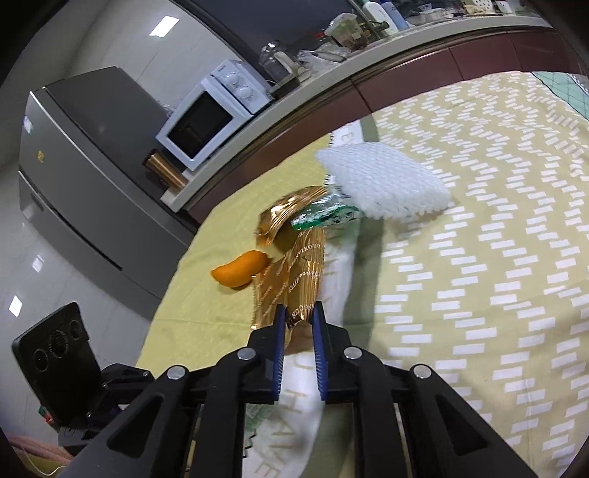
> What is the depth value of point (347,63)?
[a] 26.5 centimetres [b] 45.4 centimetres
b
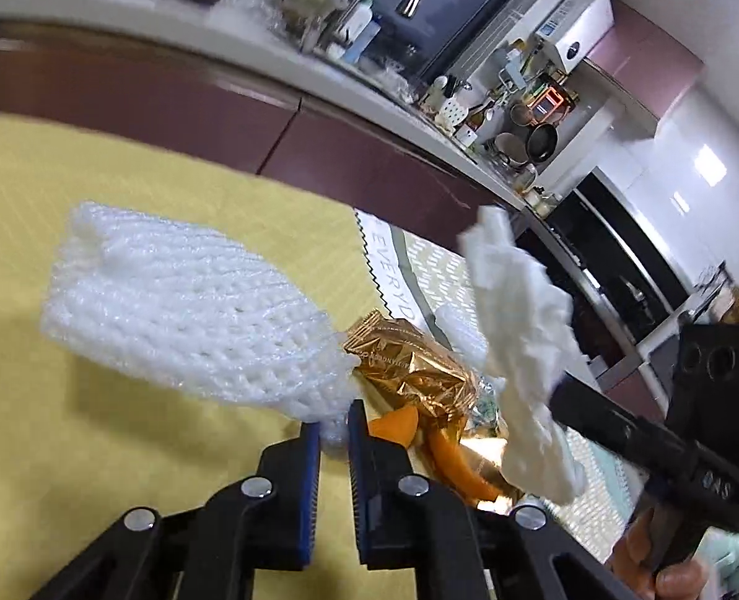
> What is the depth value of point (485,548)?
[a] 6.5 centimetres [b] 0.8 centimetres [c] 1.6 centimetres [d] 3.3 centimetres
a
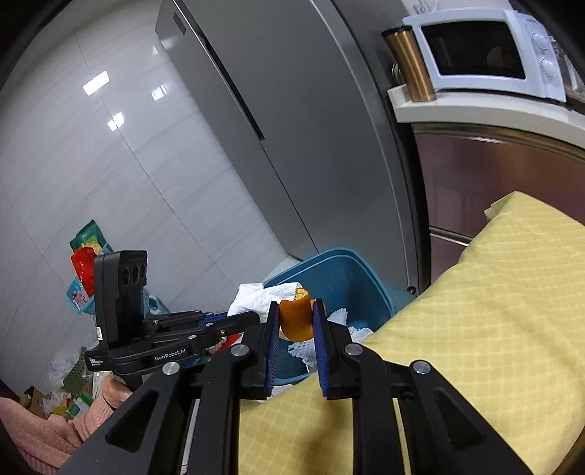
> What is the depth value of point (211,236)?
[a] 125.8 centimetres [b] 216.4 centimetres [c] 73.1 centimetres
a
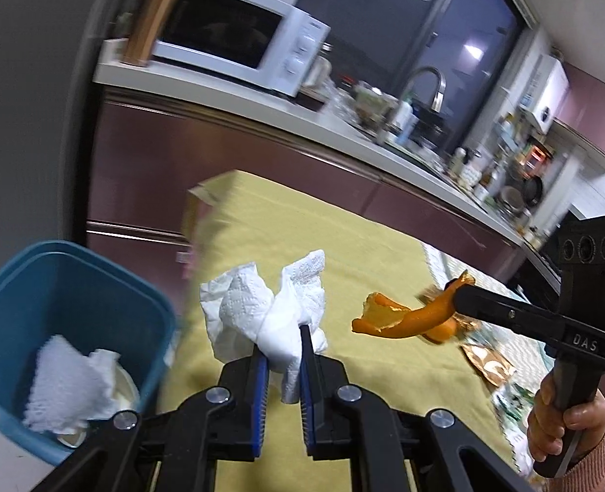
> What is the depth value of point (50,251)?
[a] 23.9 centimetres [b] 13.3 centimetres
a
